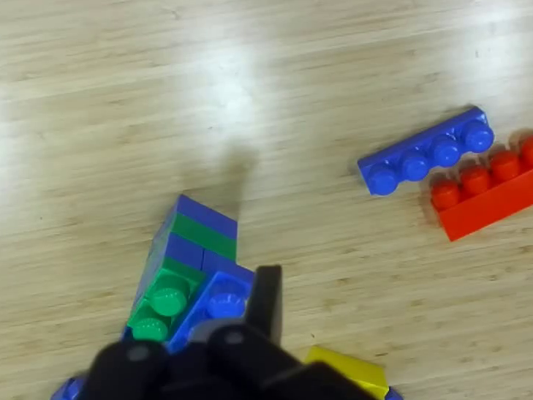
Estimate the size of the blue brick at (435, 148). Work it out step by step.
Real size ≈ 12.3 cm
Opposite edges: (364, 181), (488, 125)
Size in the image = √((488 − 364)² + (181 − 125)²) = 136 px
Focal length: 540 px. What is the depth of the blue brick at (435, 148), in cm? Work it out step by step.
Depth = focal length × real size ÷ size in the image = 540 × 12.3 ÷ 136 = 48.8 cm
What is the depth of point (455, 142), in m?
0.490
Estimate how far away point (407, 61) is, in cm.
48.1
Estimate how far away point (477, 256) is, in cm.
59.6
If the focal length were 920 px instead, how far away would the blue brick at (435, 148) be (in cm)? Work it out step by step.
Depth = focal length × real size ÷ size in the image = 920 × 12.3 ÷ 136 = 83.2 cm
